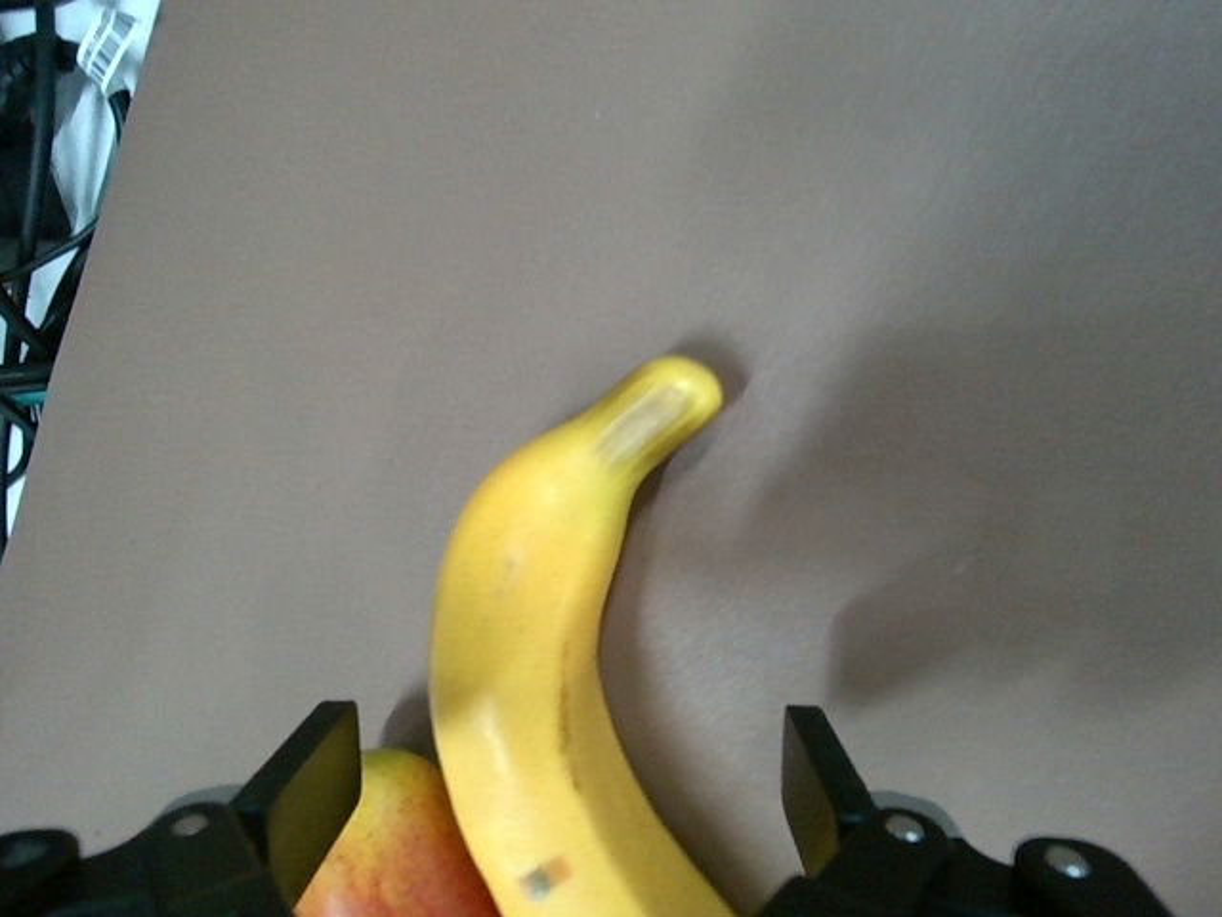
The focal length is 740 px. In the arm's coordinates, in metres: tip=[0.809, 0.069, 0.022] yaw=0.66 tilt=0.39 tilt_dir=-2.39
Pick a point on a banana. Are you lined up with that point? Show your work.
Banana: pixel (545, 631)
Where the gripper would land: (570, 746)
Error right in the picture ≈ -0.002 m
Error up in the picture ≈ 0.029 m
Picture right, in the arm's axes = (cos(yaw), sin(yaw)) = (cos(0.66), sin(0.66)) = (0.790, 0.613)
Picture up, in the arm's axes = (-sin(yaw), cos(yaw)) = (-0.613, 0.790)
Move = error right * picture right + error up * picture up = -0.002 * (0.790, 0.613) + 0.029 * (-0.613, 0.790) = (-0.019, 0.022) m
New position = tip + move = (0.809, 0.069) + (-0.019, 0.022) = (0.790, 0.091) m
Distance to move = sqrt((-0.019)^2 + 0.022^2) = 0.029 m
Lined up (within 0.02 m)? 0.029 >= 0.02, so no
